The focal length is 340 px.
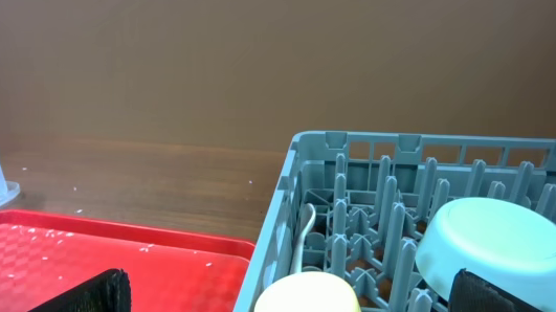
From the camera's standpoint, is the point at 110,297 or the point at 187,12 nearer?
the point at 110,297

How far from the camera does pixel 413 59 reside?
0.53 meters

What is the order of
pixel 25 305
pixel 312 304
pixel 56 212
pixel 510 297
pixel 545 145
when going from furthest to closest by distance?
pixel 56 212
pixel 545 145
pixel 25 305
pixel 312 304
pixel 510 297

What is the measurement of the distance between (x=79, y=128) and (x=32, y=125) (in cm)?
12.1

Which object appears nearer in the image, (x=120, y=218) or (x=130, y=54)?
(x=120, y=218)

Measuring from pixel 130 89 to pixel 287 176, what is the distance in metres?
0.47

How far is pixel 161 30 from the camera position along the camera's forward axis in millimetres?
614

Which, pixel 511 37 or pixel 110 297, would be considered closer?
pixel 110 297

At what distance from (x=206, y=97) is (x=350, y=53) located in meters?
0.27

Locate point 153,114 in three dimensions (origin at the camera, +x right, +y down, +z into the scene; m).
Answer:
(-0.247, -0.082, 0.685)

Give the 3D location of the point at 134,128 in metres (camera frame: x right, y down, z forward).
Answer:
(-0.294, -0.057, 0.708)

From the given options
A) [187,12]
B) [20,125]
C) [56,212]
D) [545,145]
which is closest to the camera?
[545,145]

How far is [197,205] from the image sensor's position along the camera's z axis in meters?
0.48

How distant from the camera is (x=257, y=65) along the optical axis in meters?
0.60

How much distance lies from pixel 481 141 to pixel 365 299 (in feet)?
0.84

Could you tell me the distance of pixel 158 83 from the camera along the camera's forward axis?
0.66 meters

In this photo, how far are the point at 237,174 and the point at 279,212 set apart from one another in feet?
0.97

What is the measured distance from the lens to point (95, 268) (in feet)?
1.21

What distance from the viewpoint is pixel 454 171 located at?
1.401 ft

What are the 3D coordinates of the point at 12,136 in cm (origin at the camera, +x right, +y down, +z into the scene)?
(-59.6, -4.3, 77.5)

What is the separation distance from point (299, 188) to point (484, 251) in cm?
22.9

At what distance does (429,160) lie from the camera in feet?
1.28

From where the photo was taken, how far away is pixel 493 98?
0.53m
